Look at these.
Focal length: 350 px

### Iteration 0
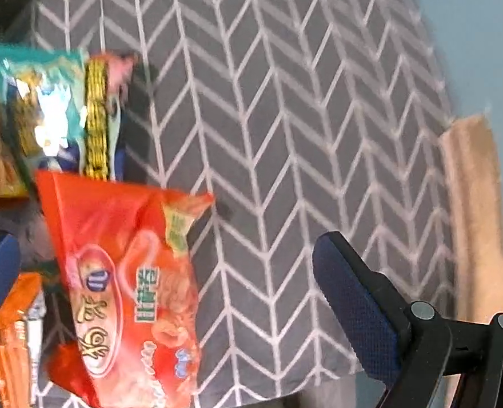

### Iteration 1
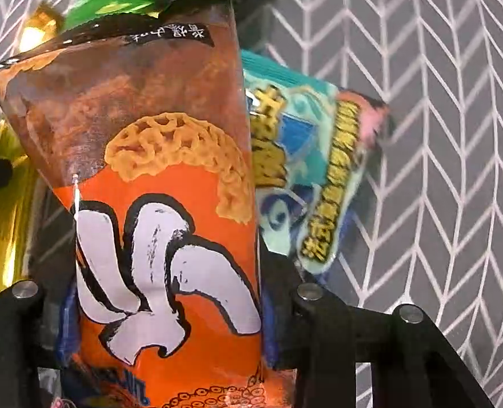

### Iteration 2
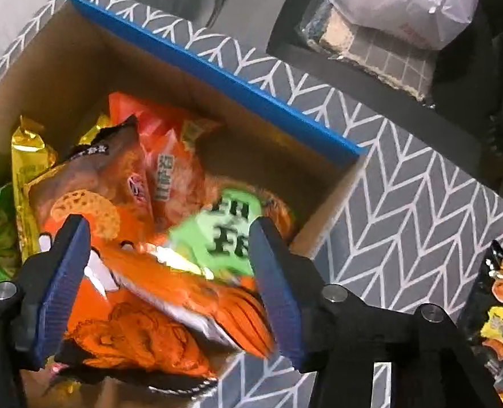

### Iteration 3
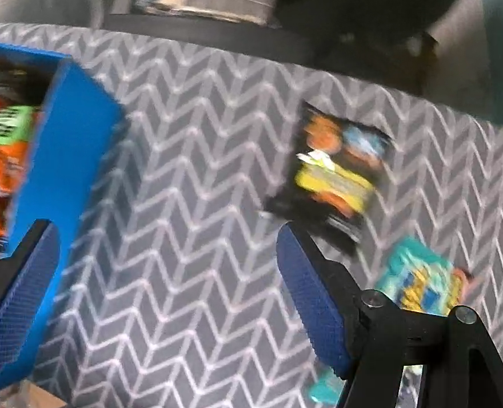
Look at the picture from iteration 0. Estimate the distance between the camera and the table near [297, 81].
0.223 metres
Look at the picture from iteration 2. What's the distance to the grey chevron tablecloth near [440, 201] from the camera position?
0.277 metres
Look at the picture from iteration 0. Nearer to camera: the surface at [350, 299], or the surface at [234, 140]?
The surface at [350, 299]
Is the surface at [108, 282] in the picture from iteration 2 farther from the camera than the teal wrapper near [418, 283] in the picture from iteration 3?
No
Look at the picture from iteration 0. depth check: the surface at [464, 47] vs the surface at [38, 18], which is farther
The surface at [464, 47]
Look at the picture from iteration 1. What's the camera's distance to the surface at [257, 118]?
0.187 metres
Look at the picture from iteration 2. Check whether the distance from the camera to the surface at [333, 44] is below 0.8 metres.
Yes
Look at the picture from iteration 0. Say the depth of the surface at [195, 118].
0.211 metres
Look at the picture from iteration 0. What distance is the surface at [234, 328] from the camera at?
0.213 metres
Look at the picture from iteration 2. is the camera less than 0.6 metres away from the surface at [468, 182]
Yes
